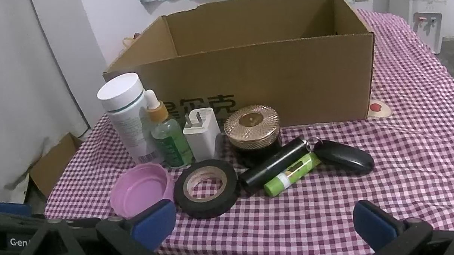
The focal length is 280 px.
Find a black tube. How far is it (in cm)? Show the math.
Location: (278, 163)
Opposite edges: (239, 189), (307, 142)
Apparent size = √((307 − 239)² + (189 − 142)²) = 83 px
Real size ≈ 8.2 cm
Distance from the camera = focal length × real size / apparent size = 280 × 8.2 / 83 = 27.7 cm
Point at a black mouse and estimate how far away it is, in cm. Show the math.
Location: (346, 157)
Opposite edges: (314, 146), (373, 168)
Apparent size = √((373 − 314)² + (168 − 146)²) = 63 px
Real size ≈ 6.4 cm
Distance from the camera = focal length × real size / apparent size = 280 × 6.4 / 63 = 28.4 cm
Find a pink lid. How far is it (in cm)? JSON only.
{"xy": [142, 190], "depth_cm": 29.8}
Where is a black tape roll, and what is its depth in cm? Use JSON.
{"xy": [208, 187], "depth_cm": 28.7}
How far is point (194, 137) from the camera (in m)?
0.288
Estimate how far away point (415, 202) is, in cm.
23.1
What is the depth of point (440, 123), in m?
0.297
